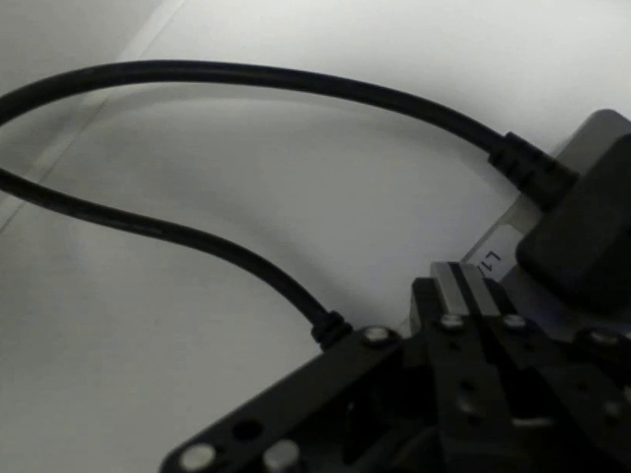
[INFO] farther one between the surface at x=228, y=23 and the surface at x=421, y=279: surface at x=228, y=23
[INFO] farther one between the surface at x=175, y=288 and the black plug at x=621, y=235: surface at x=175, y=288
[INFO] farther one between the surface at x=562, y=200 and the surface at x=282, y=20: surface at x=282, y=20
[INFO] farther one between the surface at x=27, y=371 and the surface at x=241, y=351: surface at x=27, y=371
